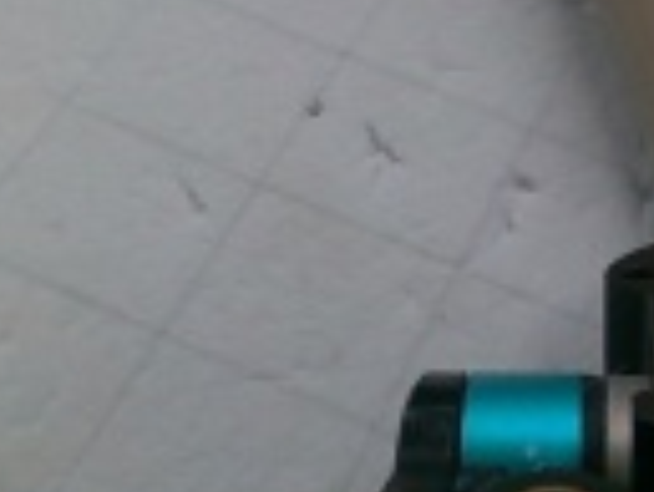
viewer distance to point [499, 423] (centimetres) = 7.7
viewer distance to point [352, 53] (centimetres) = 13.4
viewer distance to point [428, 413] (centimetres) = 7.9
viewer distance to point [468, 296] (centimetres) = 11.7
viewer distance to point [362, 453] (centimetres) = 10.9
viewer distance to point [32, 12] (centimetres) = 13.9
